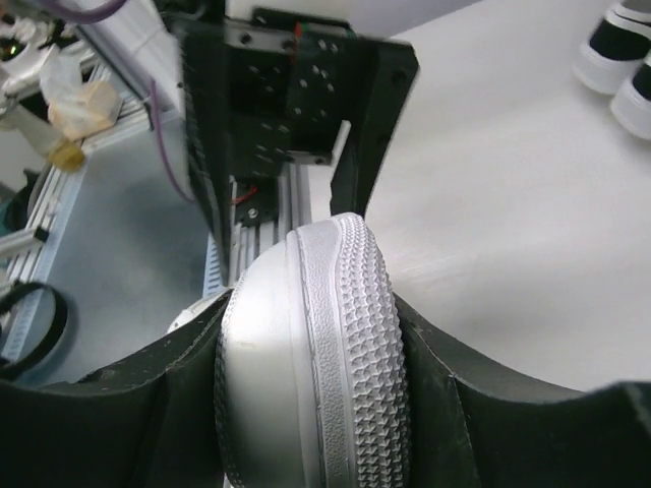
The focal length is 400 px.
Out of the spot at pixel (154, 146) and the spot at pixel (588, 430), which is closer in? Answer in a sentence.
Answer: Pretty sure it's the spot at pixel (588, 430).
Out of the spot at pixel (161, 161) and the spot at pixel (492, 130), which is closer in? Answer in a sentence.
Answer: Pretty sure it's the spot at pixel (492, 130).
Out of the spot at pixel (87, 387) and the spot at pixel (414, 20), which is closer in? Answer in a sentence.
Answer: Pretty sure it's the spot at pixel (87, 387).
